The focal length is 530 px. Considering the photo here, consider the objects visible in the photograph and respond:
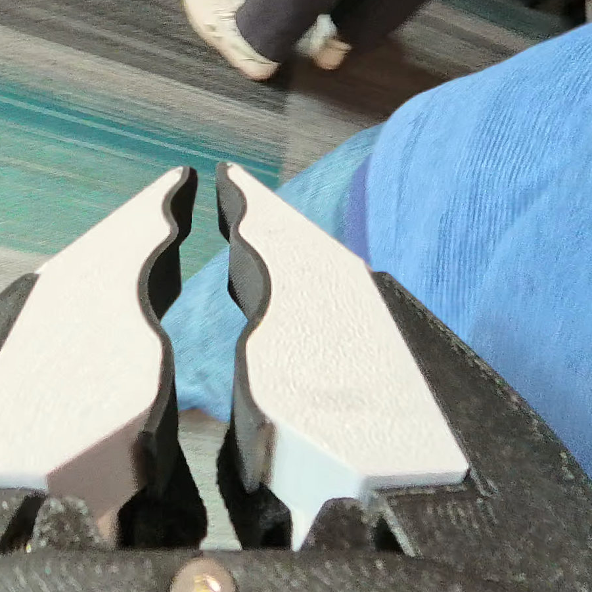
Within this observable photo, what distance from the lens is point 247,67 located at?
115.6 centimetres

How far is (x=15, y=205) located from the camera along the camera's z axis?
0.93 metres

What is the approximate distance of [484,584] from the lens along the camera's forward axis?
0.202 feet

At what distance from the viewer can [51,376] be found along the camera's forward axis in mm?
73

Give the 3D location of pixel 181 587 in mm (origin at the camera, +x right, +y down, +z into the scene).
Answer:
(-12, 27, 54)

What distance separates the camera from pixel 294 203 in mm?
332

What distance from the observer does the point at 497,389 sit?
0.08m

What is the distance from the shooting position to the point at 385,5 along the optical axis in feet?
3.62

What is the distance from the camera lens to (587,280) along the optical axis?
15.7 cm

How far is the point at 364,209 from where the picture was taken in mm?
241
